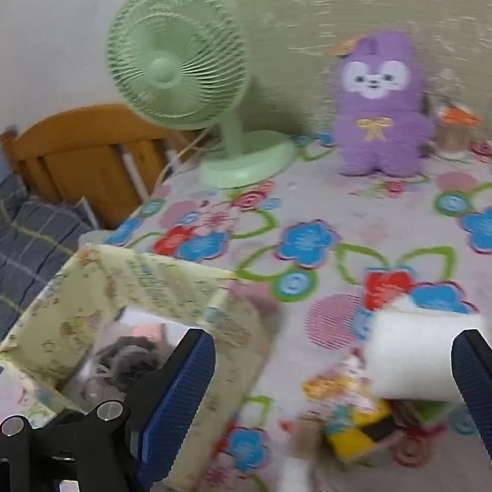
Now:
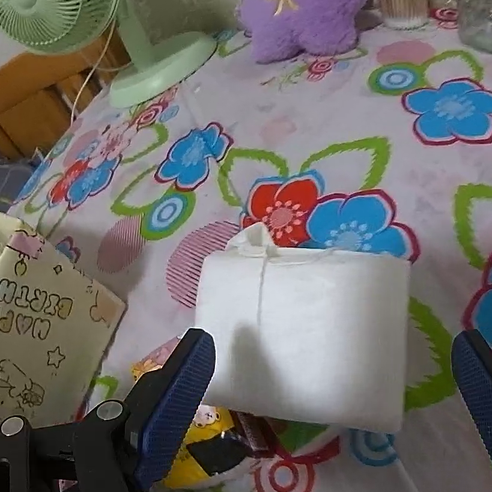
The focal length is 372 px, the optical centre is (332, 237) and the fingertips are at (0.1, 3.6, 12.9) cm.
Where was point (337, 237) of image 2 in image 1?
[429, 309]
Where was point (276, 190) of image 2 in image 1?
[382, 277]
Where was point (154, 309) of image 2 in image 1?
[302, 350]
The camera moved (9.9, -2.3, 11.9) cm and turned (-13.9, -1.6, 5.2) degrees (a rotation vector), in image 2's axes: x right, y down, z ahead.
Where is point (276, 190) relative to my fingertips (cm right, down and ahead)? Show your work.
In image 1: (382, 277)
Lens distortion: small
With the camera's turn undone = (382, 277) rotated by (13.9, 1.6, -5.2) degrees = (392, 181)
Shift in x = 392 - 276 = 116 px
Pixels from centre = 392 - 332 = 60 px
Depth = (focal length * move right - pixels from centre * move ahead) / shift = (372 * 9.9 - 60 * 11.9) / 116 = (3682.8 - 714) / 116 = 2968.8 / 116 = 25.6 cm
Right of the camera = (x - centre x) * depth / focal length = (276 - 332) * 25.6 / 372 = -3.9 cm
Down from the camera = (y - centre y) * depth / focal length = (190 - 237) * 25.6 / 372 = -3.2 cm
Offset = (right, down, depth) - fingertips = (-3.9, -3.2, 25.6) - (0.1, 3.6, 12.9) = (-4.0, -6.8, 12.7) cm
Between the fingers? no
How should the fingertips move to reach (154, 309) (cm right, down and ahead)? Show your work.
In image 1: (302, 350)
Lens distortion: too large to triangulate
Estimated depth: about 21.4 cm
Right of the camera: about -11.4 cm
Down from the camera: about 4.6 cm
Offset = (right, down, depth) - fingertips = (-11.4, 4.6, 21.4) - (0.1, 3.6, 12.9) = (-11.5, 1.0, 8.5) cm
Between the fingers? no
